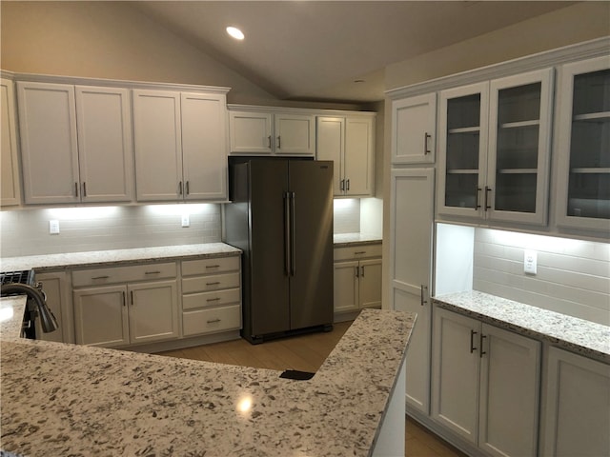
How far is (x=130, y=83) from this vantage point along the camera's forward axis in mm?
4031

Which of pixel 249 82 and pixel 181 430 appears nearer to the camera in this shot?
pixel 181 430

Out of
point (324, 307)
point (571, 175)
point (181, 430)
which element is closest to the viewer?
point (181, 430)

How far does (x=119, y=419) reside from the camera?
862 mm

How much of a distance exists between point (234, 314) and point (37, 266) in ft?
5.78

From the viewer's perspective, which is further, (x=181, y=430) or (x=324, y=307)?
(x=324, y=307)

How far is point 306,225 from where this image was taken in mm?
4496

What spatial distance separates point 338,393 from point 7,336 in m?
1.52

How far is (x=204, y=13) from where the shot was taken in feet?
12.5

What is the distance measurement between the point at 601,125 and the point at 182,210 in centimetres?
373

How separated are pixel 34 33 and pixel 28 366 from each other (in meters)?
3.90

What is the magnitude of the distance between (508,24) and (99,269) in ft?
11.6

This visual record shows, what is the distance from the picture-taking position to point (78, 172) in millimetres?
3936

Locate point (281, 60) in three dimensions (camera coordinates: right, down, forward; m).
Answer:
(-0.21, -1.54, 4.14)

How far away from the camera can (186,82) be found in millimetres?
4617

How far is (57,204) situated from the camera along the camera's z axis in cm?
389

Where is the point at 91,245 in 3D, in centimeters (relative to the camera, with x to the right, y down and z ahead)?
(-204, 16, 432)

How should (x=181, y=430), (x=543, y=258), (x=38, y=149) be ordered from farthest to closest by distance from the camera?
1. (x=38, y=149)
2. (x=543, y=258)
3. (x=181, y=430)

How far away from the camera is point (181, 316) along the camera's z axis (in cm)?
423

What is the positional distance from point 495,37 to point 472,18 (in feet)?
0.63

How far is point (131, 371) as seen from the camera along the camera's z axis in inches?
42.7

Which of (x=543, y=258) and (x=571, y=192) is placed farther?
(x=543, y=258)

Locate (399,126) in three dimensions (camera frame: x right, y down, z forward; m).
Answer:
(0.63, -0.68, 2.99)
